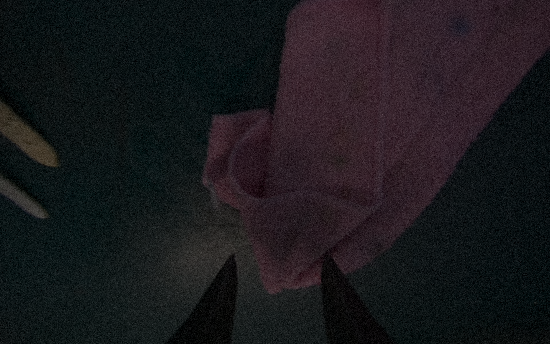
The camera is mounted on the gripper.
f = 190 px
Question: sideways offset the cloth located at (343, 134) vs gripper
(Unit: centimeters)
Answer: right by 3.5

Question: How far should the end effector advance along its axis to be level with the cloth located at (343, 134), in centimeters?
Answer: 3.6

